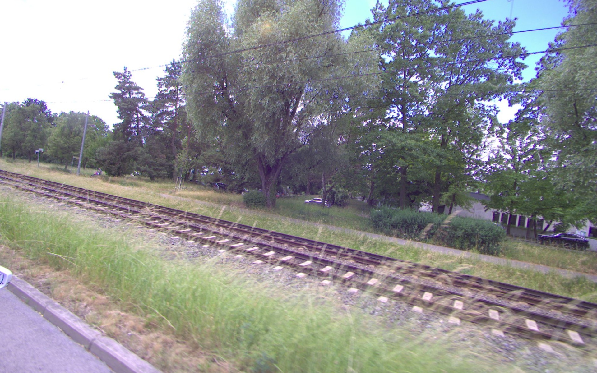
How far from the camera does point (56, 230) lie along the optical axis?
5.19 m

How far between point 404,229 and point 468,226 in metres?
3.54

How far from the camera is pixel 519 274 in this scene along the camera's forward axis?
11.7 metres

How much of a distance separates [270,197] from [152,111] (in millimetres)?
25329

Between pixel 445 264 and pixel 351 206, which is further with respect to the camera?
pixel 351 206

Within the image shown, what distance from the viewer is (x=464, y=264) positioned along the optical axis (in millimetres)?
13330

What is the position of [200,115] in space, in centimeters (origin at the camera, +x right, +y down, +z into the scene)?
(-768, -592, 2368)

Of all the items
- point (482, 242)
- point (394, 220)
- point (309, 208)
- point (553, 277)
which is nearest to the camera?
point (553, 277)

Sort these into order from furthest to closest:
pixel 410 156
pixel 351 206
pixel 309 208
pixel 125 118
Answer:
pixel 351 206 → pixel 125 118 → pixel 309 208 → pixel 410 156

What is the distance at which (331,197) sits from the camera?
48.8 metres

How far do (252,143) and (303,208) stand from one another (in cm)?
808

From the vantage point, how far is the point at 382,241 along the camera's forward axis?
15434 millimetres

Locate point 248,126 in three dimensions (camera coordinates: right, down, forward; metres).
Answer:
(-4.22, -5.40, 25.22)

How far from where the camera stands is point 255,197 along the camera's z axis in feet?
82.3

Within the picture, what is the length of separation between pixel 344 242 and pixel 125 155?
115ft

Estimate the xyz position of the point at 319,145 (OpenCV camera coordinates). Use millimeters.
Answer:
(1699, -4179, 26922)

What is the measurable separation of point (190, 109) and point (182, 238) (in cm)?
1738

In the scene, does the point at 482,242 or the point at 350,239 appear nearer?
the point at 350,239

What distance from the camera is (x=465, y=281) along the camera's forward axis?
9.58 metres

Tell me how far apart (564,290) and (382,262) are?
7175 millimetres

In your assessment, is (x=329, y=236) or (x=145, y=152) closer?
(x=329, y=236)

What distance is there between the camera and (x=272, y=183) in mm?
25462

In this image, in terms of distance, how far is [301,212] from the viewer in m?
26.8
